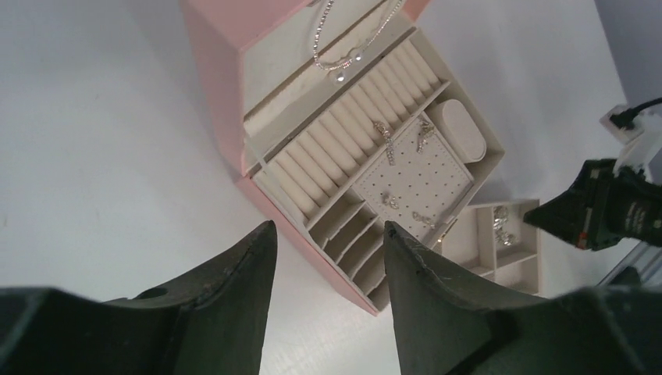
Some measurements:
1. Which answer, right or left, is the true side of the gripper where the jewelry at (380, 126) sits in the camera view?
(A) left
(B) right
B
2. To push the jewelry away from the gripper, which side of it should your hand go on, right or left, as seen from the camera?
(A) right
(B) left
B
